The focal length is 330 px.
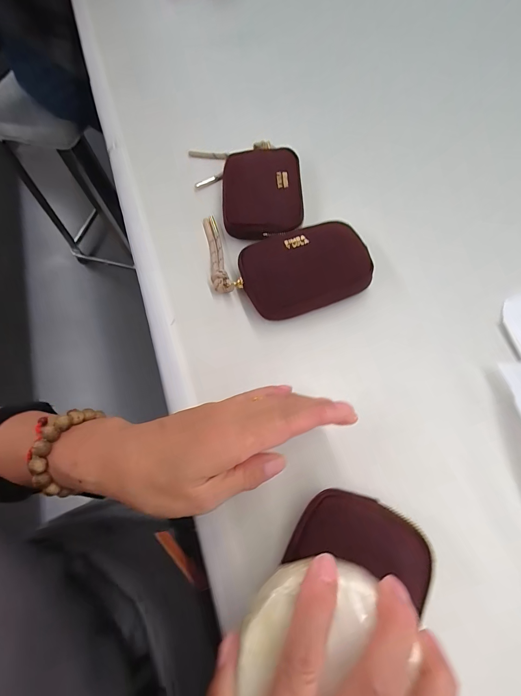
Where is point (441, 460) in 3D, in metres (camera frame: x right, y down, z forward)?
(0.141, 0.088, 0.254)

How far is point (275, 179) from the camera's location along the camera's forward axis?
1.066 feet

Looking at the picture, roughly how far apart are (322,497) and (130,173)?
44.6 cm

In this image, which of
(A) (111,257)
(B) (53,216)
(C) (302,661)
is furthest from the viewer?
(A) (111,257)

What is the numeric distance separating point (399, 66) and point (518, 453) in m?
0.49

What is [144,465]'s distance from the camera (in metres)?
0.19

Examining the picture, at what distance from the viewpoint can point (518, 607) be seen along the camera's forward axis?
208 mm

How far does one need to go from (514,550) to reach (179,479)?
0.758 ft

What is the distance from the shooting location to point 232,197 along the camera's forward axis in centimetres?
33.5

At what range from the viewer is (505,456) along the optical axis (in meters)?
0.24

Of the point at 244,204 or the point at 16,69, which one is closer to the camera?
the point at 244,204

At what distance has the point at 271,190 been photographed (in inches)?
12.73

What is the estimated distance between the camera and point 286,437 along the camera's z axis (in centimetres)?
18.9

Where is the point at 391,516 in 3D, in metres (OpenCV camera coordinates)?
(0.085, 0.109, 0.211)

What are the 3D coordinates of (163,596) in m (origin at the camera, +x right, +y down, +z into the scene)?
(-0.079, 0.202, 0.265)

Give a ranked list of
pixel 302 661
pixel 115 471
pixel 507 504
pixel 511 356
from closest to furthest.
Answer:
pixel 302 661 → pixel 115 471 → pixel 507 504 → pixel 511 356

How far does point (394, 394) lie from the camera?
10.63 inches

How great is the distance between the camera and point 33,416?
0.24m

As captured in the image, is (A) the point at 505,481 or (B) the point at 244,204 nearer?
(A) the point at 505,481

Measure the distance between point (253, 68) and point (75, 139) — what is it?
0.49 m

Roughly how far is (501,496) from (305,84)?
34.49 inches

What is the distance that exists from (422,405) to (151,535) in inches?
10.70

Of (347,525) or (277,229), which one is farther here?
(277,229)
